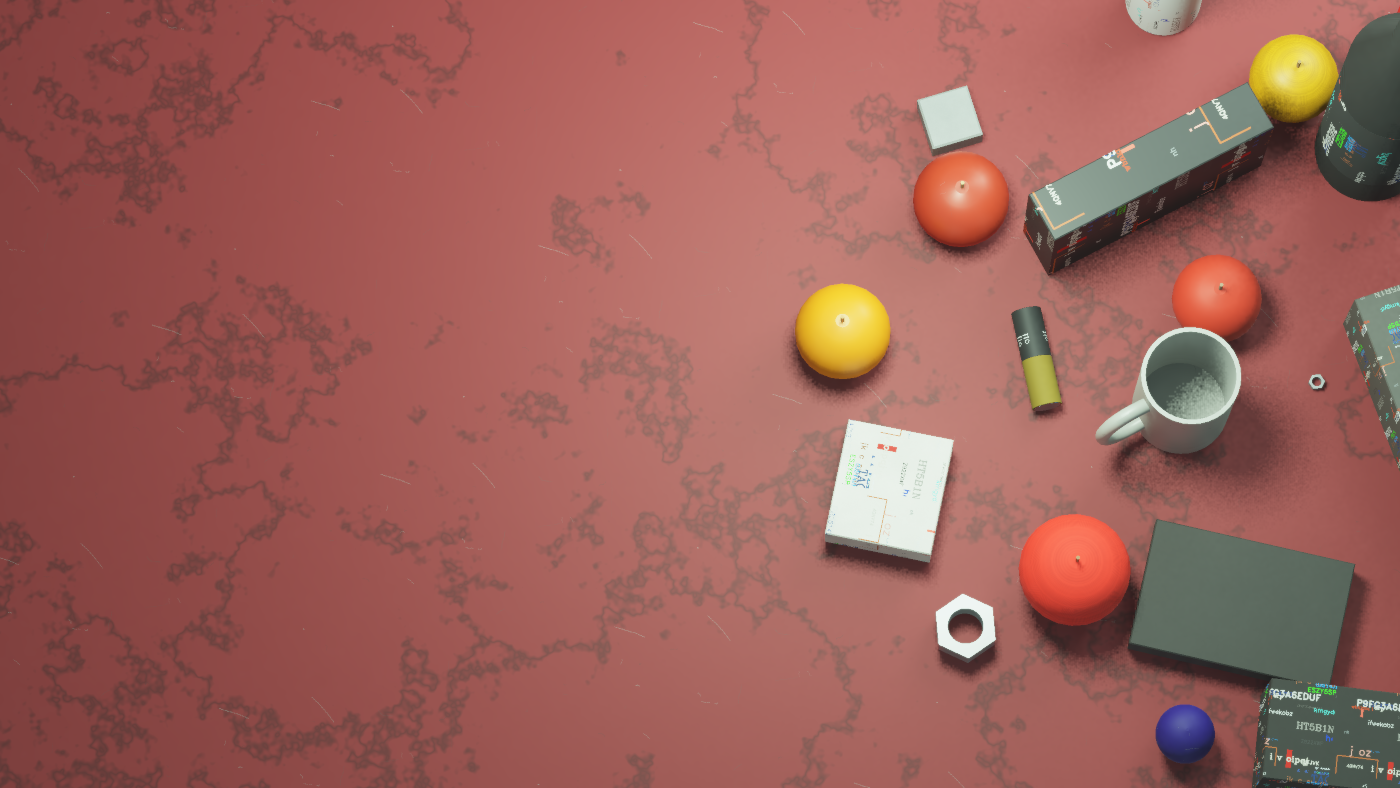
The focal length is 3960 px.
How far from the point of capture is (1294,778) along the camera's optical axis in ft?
8.51

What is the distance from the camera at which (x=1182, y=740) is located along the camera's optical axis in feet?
8.67

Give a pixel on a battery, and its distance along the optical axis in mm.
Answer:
(1036,358), 2723 mm

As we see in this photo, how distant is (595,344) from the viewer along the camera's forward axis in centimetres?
275.9

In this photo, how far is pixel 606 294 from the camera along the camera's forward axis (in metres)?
2.77

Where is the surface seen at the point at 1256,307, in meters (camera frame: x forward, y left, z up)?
(2.704, -0.380, 0.059)

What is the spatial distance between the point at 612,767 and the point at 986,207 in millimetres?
460

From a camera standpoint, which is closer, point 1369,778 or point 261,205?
point 1369,778

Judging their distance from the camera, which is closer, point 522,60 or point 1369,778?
point 1369,778

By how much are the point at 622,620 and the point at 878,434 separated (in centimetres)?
21.7

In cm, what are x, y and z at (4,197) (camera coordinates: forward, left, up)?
(280.0, 49.2, 13.9)

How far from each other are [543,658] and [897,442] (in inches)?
11.17

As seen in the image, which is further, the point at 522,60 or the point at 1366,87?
the point at 522,60

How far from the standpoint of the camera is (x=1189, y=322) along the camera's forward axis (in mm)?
2704

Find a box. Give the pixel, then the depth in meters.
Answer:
(1240,605), 2.676 meters

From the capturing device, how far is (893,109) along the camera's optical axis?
278.9 cm

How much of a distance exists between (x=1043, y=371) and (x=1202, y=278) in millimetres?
126

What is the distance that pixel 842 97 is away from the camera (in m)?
2.79

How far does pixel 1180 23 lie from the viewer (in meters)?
2.77
